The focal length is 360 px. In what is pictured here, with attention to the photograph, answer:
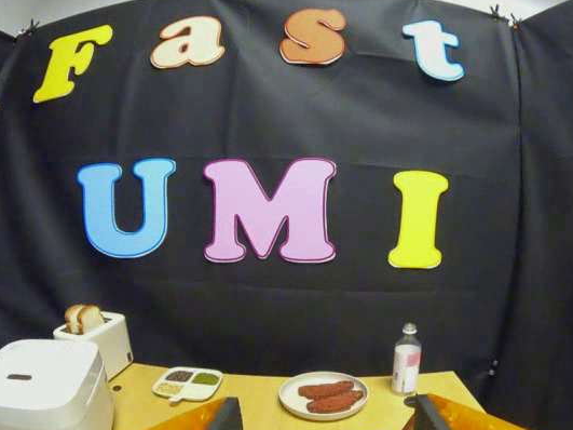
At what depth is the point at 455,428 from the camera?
89 millimetres

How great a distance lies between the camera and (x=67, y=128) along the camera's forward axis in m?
0.90

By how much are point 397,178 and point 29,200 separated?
114.8 cm

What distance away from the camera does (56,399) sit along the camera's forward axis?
35.7cm

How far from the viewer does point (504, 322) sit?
95.9 cm

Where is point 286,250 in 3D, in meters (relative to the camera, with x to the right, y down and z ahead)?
(-0.001, 0.108, 0.946)

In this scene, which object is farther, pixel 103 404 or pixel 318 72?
pixel 318 72

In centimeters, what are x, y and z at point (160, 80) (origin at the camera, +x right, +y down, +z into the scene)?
(-39.1, -46.8, 93.9)

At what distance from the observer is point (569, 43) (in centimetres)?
70.9

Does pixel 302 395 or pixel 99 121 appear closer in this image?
pixel 302 395

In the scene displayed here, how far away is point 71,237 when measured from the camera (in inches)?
36.96

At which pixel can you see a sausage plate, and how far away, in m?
(324, 397), 0.685 m

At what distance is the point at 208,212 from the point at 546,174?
103.6 cm

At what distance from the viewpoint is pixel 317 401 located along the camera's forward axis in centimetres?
66.1

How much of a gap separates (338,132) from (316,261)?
1.375ft

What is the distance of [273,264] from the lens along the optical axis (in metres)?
0.94

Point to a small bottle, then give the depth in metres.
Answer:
(406, 361), 0.679 metres

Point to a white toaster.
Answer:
(99,340)

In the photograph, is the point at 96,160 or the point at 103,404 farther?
the point at 96,160

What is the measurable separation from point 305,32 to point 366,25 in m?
0.20
